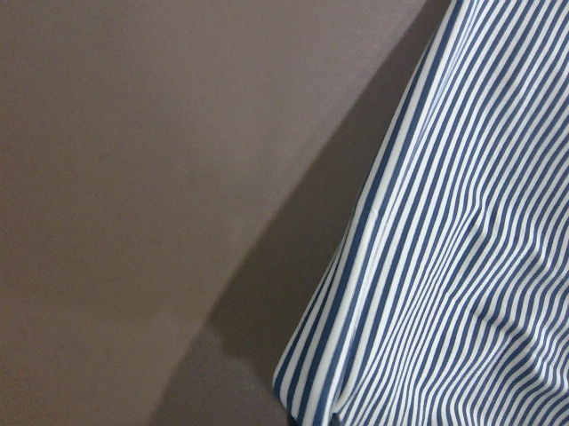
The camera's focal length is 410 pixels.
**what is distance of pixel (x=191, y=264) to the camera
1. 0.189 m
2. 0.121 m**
1

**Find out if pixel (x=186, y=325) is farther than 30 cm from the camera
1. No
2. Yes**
1

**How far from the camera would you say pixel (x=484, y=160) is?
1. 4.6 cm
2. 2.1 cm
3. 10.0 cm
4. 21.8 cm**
4

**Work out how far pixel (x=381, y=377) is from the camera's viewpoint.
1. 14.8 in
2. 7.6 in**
2

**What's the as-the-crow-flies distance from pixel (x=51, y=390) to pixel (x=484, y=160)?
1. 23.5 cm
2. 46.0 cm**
1

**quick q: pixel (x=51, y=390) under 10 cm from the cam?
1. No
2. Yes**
1

